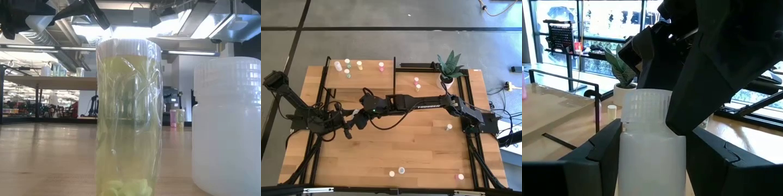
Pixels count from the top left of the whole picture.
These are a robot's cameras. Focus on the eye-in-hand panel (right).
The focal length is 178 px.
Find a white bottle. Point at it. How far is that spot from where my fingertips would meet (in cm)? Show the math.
Where the fingertips would meet: pixel (651, 130), depth ≈ 11.0 cm
White bottle: pixel (651, 143), depth ≈ 8.1 cm
Forward = object depth - fingertip depth = 8.1 - 11.0 = -2.9 cm
Right of the fingertips ≈ -0.3 cm
Down from the fingertips ≈ 0.1 cm
Straight-line distance = sqrt(forward^2 + right^2 + down^2) = sqrt((-2.9)^2 + (-0.3)^2 + 0.1^2) = 2.9 cm
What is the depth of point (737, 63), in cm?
9.0
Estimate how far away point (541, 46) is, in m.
4.453
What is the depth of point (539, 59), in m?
4.597
